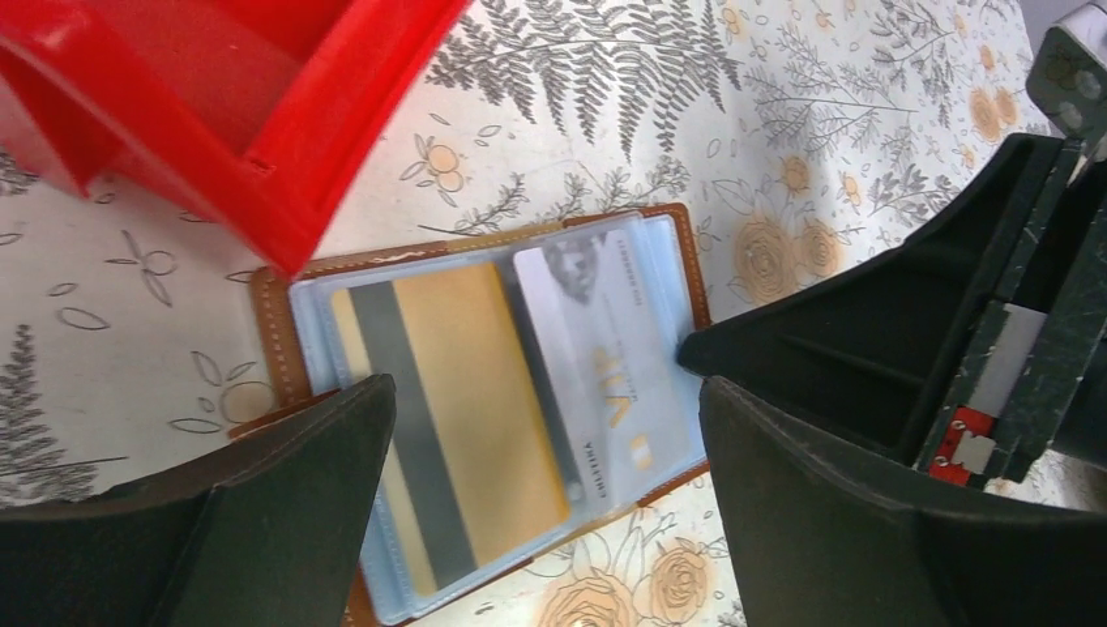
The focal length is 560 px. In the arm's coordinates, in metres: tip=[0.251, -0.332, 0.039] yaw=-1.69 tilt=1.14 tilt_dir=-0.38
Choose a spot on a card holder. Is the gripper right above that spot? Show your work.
Card holder: at (451, 306)
Going straight down, the gripper lands at: (507, 395)
Gap right in the picture ≈ -0.018 m
Gap up in the picture ≈ 0.026 m
Picture right, in the arm's axes = (cos(yaw), sin(yaw)) = (cos(-1.69), sin(-1.69)) = (-0.119, -0.993)
Picture up, in the arm's axes = (-sin(yaw), cos(yaw)) = (0.993, -0.119)
Move = gap right * picture right + gap up * picture up = -0.018 * (-0.119, -0.993) + 0.026 * (0.993, -0.119) = (0.028, 0.015) m
Goal = tip + move = (0.251, -0.332) + (0.028, 0.015) = (0.279, -0.317) m
Distance to move = sqrt(0.028^2 + 0.015^2) = 0.032 m
Lined up (within 0.02 m)? 0.032 >= 0.02, so no
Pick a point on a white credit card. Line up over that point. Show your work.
White credit card: at (605, 358)
Going straight down, the gripper lands at: (507, 395)
Gap right in the picture ≈ 0.035 m
Gap up in the picture ≈ 0.013 m
Picture right, in the arm's axes = (cos(yaw), sin(yaw)) = (cos(-1.69), sin(-1.69)) = (-0.119, -0.993)
Picture up, in the arm's axes = (-sin(yaw), cos(yaw)) = (0.993, -0.119)
Move = gap right * picture right + gap up * picture up = 0.035 * (-0.119, -0.993) + 0.013 * (0.993, -0.119) = (0.009, -0.036) m
Goal = tip + move = (0.251, -0.332) + (0.009, -0.036) = (0.260, -0.368) m
Distance to move = sqrt(0.009^2 + (-0.036)^2) = 0.037 m
Lined up already (within 0.02 m)? 0.037 >= 0.02, so no
